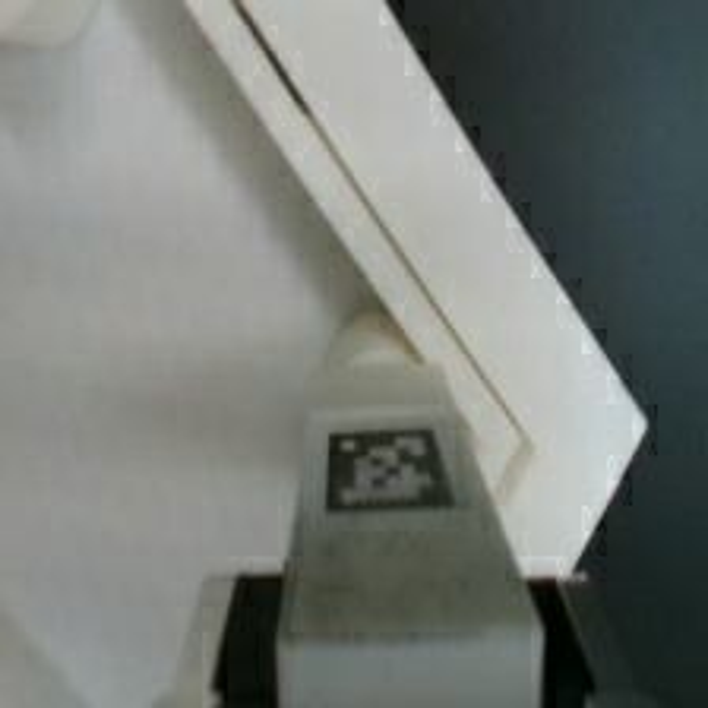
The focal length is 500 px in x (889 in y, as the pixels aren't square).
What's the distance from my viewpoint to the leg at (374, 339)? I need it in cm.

Approx. 13.1cm.

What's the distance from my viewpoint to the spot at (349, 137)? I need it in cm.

Approx. 11.3cm.

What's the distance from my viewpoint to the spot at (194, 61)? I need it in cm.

Approx. 13.7cm.

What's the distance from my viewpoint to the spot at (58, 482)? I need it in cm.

Approx. 15.5cm.

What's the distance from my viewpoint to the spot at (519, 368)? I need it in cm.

Approx. 11.9cm.

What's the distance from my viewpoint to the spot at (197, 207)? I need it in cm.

Approx. 14.3cm.

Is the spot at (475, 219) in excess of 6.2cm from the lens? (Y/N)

Y.

